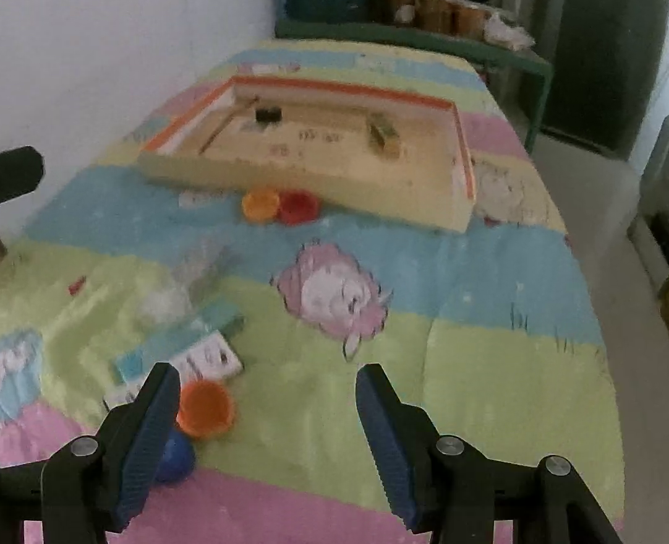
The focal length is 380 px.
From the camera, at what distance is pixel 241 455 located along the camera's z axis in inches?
6.71

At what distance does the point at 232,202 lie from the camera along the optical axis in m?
0.308

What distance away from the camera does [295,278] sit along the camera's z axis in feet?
0.842

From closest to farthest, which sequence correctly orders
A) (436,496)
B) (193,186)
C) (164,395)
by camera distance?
(436,496), (164,395), (193,186)

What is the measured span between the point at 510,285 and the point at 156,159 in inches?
12.45

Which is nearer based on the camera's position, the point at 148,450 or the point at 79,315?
the point at 148,450

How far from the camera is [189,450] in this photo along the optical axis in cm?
16.1

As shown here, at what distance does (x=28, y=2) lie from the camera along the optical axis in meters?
0.198

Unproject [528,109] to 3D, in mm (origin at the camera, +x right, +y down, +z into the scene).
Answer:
(1207, -954, 1943)

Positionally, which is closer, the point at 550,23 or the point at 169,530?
the point at 169,530

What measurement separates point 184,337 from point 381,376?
13.7 centimetres

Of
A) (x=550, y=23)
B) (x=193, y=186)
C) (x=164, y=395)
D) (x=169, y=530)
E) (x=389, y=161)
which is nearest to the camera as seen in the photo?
(x=164, y=395)

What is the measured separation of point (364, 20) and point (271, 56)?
0.454 metres

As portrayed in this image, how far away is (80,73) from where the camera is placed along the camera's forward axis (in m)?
0.306

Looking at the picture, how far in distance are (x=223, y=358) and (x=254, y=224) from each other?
0.417 ft

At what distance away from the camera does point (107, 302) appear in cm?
22.6

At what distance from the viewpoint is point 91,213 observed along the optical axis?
292 millimetres

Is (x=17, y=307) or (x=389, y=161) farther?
(x=389, y=161)

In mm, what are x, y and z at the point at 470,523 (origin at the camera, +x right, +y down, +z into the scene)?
(27, 45, 56)

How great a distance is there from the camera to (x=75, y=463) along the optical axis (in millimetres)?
59

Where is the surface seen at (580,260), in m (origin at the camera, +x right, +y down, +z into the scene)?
(0.850, -0.036, 1.111)

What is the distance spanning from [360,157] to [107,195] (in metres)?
0.249

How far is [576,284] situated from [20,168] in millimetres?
368
